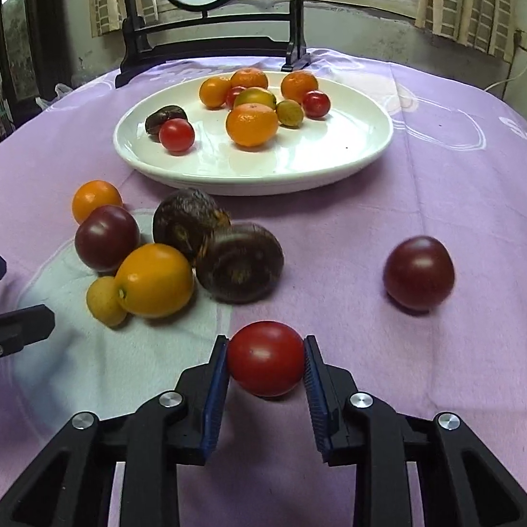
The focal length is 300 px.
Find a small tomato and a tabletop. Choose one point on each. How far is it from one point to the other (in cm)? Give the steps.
Small tomato: at (266, 358), depth ≈ 10.3 cm
Tabletop: at (481, 182), depth ≈ 21.8 cm
Difference in the image plane ≈ 23.3 cm
Depth difference = 21.8 − 10.3 = 11.5 cm
Distance = √(difference in the image plane² + depth difference²) = √(23.3² + 11.5²) = 26.0 cm
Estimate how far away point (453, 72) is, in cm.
72.7
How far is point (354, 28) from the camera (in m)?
0.75
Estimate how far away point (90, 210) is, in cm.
17.3
